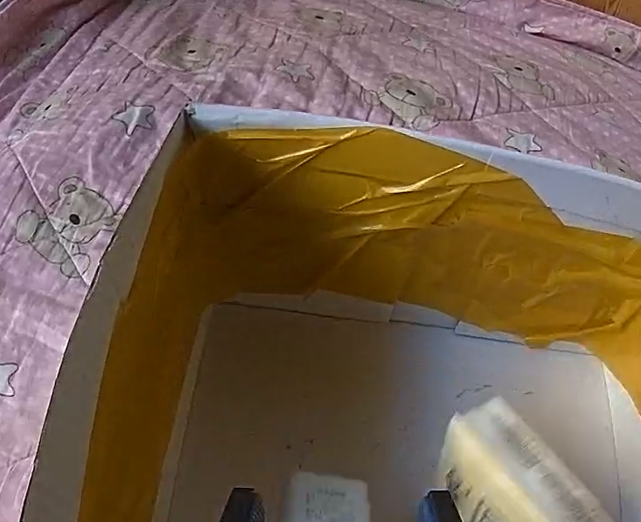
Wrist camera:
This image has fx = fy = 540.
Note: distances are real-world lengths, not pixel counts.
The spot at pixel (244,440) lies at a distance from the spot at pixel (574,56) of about 481 millimetres.
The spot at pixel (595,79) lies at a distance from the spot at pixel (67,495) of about 540 millimetres.
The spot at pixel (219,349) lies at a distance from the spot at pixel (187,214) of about 81 millimetres.
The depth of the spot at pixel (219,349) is 251 millimetres.
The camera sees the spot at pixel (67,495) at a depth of 115 millimetres.
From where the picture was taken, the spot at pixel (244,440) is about 225 millimetres away.
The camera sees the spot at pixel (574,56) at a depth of 476 millimetres.
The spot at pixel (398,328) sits 266 millimetres from the camera.
